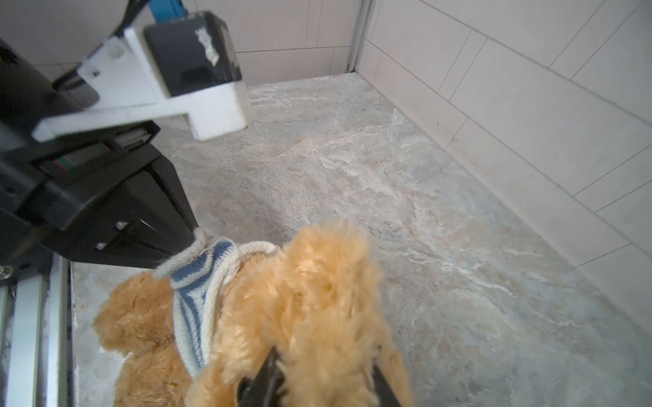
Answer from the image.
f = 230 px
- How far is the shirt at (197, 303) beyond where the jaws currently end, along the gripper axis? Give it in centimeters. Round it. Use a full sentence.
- The forward offset of the shirt at (197, 303) from the gripper's fingertips along the tool axis is 6 centimeters.
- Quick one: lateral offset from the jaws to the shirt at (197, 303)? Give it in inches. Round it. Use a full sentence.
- The side-to-side move that centers the gripper on the shirt at (197, 303) is 3 inches to the left.
